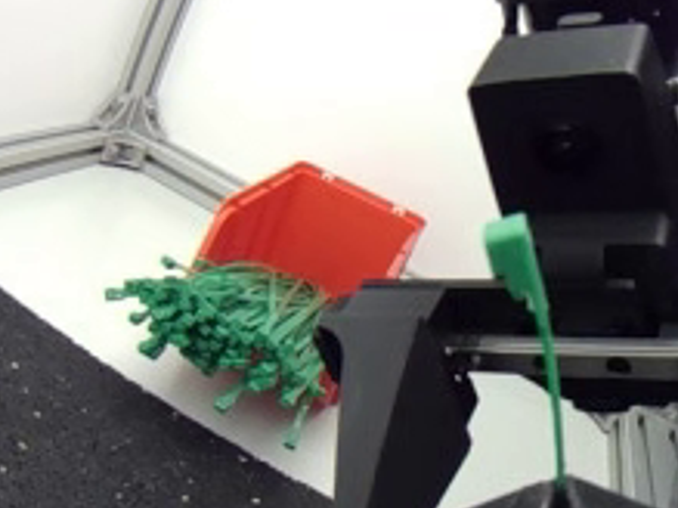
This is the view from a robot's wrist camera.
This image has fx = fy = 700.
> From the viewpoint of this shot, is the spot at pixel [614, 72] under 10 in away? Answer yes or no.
Yes
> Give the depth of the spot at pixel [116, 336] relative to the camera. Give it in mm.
I'd say 536 mm.
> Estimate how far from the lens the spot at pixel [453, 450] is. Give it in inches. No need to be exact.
8 in.
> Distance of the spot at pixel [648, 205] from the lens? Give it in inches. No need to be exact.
The camera is 6 in from the spot at pixel [648, 205].
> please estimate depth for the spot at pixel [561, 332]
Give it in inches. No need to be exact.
Around 7 in.
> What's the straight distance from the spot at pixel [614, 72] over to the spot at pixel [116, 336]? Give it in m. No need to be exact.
Just about 0.47 m.
